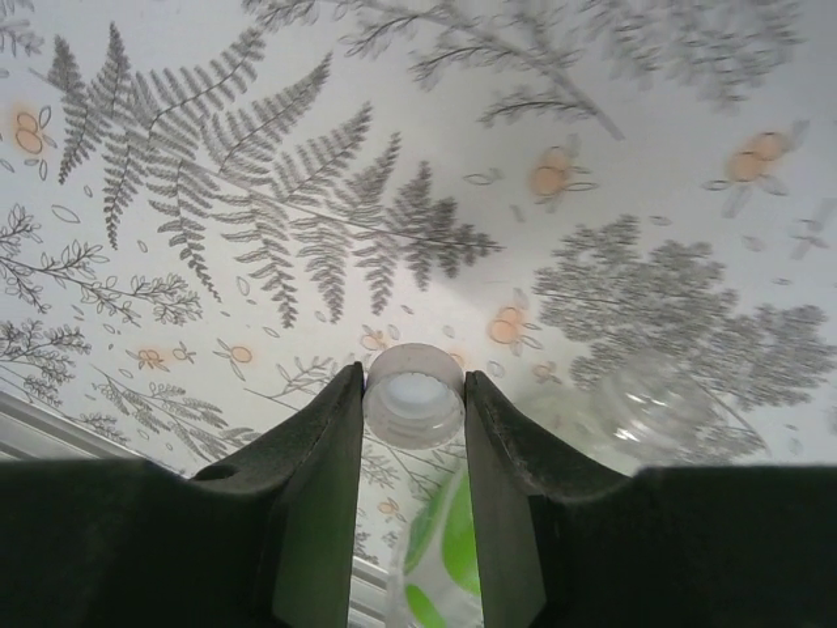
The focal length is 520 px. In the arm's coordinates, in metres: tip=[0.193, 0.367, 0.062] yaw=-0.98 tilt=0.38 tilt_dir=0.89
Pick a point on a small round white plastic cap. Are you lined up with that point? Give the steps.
Small round white plastic cap: at (413, 408)
Spot straight below the gripper: (415, 378)
Gap right in the picture ≈ 0.001 m
Gap up in the picture ≈ -0.006 m
Picture right, in the arm's axes = (cos(yaw), sin(yaw)) = (cos(-0.98), sin(-0.98)) = (0.557, -0.830)
Picture up, in the arm's axes = (-sin(yaw), cos(yaw)) = (0.830, 0.557)
Move = gap right × picture right + gap up × picture up = 0.001 × (0.557, -0.830) + (-0.006) × (0.830, 0.557) = (-0.004, -0.004) m
Target = tip + move = (0.193, 0.367) + (-0.004, -0.004) = (0.189, 0.363) m
Length of the move = √((-0.004)² + (-0.004)²) = 0.006 m
Lined up (within 0.02 m)? 0.006 < 0.02, so yes
